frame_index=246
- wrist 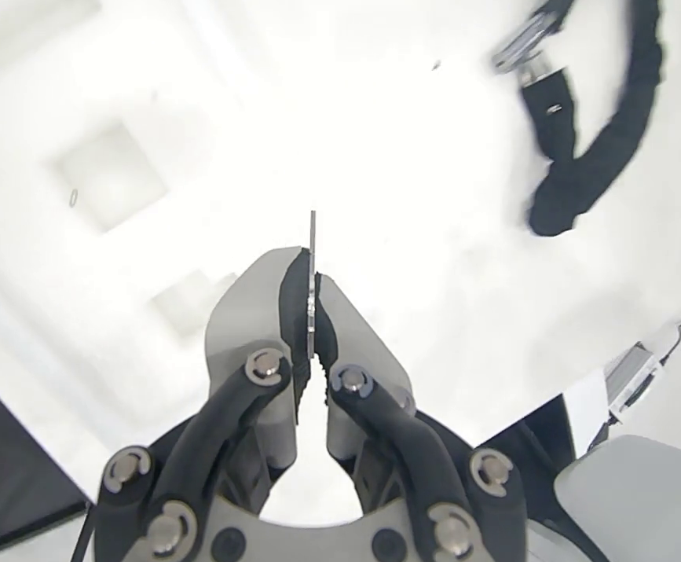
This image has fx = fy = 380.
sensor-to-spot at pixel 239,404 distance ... 80 mm
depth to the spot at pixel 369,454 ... 83 mm
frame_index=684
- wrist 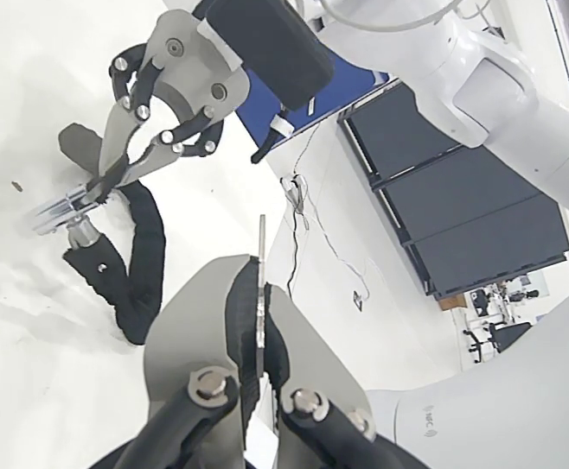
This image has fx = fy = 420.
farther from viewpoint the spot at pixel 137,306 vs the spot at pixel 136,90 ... the spot at pixel 137,306
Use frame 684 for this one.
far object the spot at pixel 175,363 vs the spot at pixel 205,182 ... the spot at pixel 205,182
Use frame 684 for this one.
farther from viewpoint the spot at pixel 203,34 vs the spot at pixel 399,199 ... the spot at pixel 399,199
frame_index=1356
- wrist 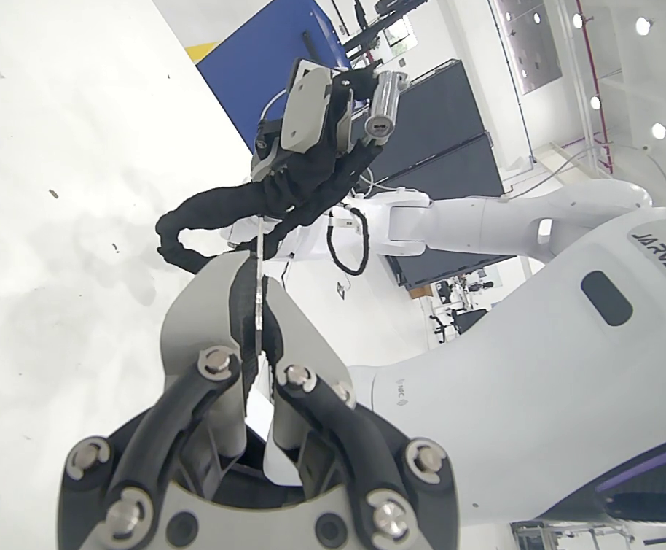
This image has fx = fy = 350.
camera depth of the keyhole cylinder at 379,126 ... 243 mm
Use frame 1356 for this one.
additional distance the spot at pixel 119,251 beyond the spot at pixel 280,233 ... 54 mm
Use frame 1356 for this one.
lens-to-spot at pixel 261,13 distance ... 1059 mm
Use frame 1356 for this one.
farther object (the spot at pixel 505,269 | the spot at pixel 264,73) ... the spot at pixel 505,269
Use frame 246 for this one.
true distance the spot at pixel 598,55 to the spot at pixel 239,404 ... 400 mm
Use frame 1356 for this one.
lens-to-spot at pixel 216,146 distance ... 656 mm
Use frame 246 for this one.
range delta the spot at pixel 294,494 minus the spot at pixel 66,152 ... 124 mm
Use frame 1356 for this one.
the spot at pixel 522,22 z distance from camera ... 4986 mm
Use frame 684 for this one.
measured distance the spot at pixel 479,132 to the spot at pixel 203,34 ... 345 mm
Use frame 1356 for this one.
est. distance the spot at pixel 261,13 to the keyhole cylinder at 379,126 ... 1116 mm
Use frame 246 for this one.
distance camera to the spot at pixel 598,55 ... 316 mm
